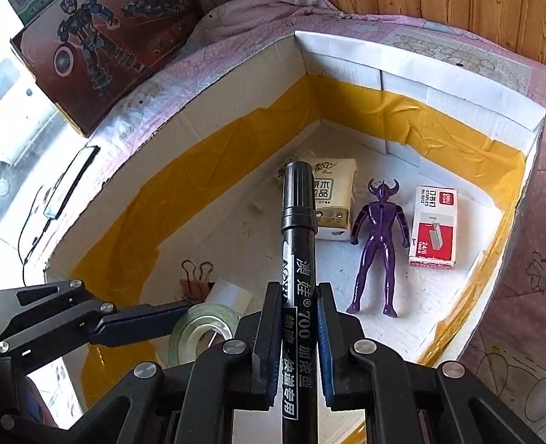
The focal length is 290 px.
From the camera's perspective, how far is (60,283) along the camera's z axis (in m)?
0.129

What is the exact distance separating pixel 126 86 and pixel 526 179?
0.749 m

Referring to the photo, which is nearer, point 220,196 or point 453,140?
point 453,140

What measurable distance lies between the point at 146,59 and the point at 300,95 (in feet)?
1.771

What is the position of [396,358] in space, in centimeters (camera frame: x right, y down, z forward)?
(3.5, 4.0, 7.1)

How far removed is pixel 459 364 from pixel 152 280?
265 mm

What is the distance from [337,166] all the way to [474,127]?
0.124m

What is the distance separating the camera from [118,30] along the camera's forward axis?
0.498m

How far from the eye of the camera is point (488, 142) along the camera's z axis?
0.523ft

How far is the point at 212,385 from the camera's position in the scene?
6.4 centimetres

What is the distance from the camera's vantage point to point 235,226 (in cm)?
28.6

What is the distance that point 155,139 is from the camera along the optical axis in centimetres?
20.0

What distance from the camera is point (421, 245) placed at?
0.199 m

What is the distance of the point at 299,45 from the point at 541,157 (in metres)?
0.281

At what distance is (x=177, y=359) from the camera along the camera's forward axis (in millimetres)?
136

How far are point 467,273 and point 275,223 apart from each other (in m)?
0.175

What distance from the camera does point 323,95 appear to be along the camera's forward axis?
27.0 cm

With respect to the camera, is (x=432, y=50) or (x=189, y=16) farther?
(x=189, y=16)

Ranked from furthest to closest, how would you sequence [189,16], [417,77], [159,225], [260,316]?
[189,16]
[159,225]
[417,77]
[260,316]

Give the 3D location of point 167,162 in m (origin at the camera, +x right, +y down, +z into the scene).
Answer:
(-0.084, -0.047, 0.217)

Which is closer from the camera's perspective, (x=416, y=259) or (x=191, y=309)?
(x=191, y=309)

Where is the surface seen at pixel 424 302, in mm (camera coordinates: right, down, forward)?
(113, 62, 191)

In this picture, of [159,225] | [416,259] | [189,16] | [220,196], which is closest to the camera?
[416,259]
